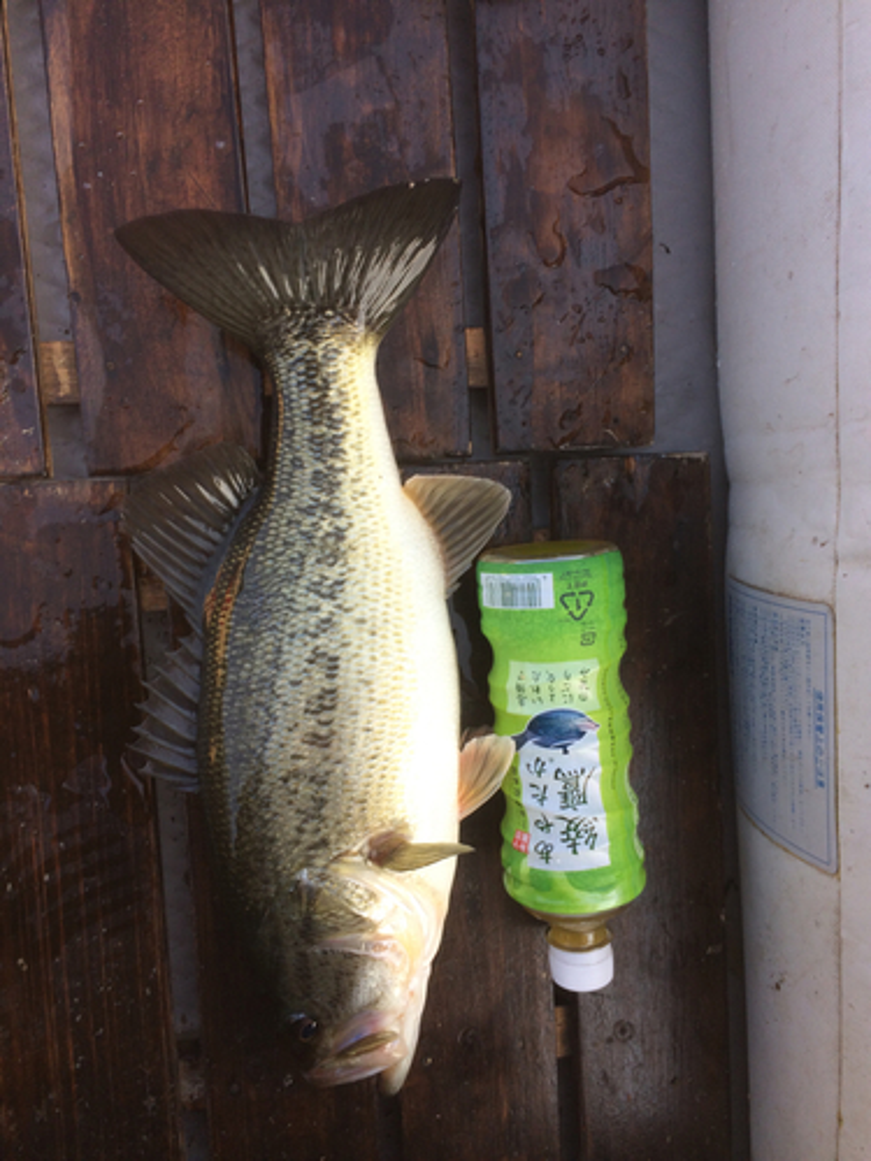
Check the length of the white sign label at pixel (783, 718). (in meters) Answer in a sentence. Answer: The estimate for the length of the white sign label at pixel (783, 718) is 0.13 meters.
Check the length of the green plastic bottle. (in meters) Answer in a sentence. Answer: The estimate for the length of the green plastic bottle is 0.21 meters.
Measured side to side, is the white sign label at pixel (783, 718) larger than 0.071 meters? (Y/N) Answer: N.
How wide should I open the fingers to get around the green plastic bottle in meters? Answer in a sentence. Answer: To fit around the green plastic bottle, the fingers should spread 0.06 meters.
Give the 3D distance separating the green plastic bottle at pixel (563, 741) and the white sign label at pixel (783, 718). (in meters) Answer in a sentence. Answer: The direct distance between the green plastic bottle at pixel (563, 741) and the white sign label at pixel (783, 718) works out to 0.11 meters.
